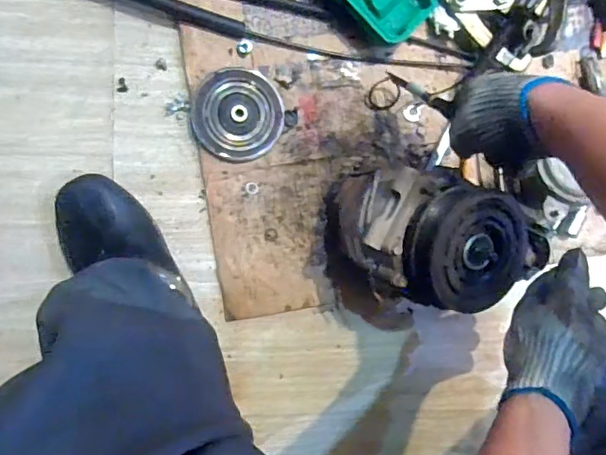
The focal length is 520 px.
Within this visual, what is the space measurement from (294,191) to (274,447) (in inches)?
12.09

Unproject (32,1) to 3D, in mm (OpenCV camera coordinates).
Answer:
(-309, -258, 591)

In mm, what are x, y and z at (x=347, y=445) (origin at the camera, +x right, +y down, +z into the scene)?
(55, 269, 637)

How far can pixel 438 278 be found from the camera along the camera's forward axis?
0.44 m

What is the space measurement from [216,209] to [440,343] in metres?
0.32

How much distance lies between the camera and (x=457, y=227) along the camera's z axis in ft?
1.44

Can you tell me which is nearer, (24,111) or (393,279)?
(393,279)

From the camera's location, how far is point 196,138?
1.931 feet

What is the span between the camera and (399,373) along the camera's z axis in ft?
2.10

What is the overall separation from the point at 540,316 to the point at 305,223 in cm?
29.7

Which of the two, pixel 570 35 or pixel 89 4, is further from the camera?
pixel 570 35

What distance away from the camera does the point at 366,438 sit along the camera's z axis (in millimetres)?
640

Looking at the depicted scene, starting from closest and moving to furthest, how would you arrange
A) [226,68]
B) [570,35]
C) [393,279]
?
[393,279] → [226,68] → [570,35]

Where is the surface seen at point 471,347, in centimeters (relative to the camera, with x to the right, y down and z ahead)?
(21.6, 15.3, 66.0)

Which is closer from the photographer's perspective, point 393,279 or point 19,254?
point 393,279

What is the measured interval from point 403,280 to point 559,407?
0.16 meters

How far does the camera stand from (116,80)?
599 mm

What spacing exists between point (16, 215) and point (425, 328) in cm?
50.1

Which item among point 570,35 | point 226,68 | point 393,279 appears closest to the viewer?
point 393,279

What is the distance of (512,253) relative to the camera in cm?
47.1

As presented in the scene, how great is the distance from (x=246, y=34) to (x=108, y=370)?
461 millimetres

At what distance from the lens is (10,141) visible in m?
0.59

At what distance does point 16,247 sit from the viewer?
59.1 centimetres
